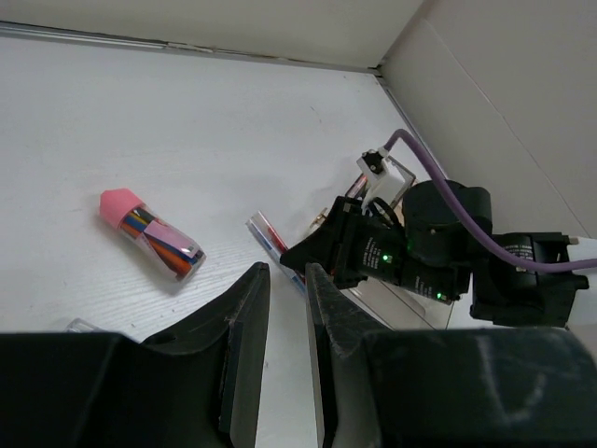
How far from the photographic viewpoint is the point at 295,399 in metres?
0.42

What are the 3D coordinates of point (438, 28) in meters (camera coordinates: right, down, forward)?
(0.310, -0.452, 0.813)

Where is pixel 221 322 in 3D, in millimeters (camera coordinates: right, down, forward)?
(-18, 22, 85)

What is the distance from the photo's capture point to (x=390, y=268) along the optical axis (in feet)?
1.20

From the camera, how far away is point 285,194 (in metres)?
0.57

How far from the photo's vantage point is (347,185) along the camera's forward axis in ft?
2.13

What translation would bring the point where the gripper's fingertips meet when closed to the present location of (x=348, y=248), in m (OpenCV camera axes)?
(0.055, 0.004, 0.233)

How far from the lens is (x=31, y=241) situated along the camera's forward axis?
0.37 meters

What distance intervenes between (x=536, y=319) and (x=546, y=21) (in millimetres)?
630

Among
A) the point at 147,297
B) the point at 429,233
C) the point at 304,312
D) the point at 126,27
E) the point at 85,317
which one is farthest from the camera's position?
the point at 126,27

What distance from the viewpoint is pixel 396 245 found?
0.36 m

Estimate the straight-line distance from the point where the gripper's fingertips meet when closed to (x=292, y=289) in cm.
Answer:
34.8

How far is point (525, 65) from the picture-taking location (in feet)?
2.28

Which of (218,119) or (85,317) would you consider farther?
(218,119)

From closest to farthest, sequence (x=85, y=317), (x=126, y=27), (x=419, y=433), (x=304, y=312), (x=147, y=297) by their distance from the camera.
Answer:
(x=419, y=433), (x=85, y=317), (x=147, y=297), (x=304, y=312), (x=126, y=27)

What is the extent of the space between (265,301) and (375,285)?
455 millimetres

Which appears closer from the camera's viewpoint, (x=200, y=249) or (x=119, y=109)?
(x=200, y=249)

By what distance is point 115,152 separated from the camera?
0.47 metres

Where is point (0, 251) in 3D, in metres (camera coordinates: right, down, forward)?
(-0.296, 0.022, 0.355)

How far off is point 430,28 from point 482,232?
733 millimetres

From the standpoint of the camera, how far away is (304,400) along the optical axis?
42.5cm

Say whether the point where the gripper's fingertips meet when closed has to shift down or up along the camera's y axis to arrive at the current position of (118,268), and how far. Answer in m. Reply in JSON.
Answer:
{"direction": "down", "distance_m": 0.027}

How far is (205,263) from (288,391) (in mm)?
181

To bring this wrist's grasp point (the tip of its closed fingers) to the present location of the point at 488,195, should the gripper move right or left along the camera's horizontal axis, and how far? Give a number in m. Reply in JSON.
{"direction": "right", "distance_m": 0.162}

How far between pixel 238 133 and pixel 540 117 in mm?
575

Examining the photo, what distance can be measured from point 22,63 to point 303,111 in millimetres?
428

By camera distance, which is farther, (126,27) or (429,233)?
(126,27)
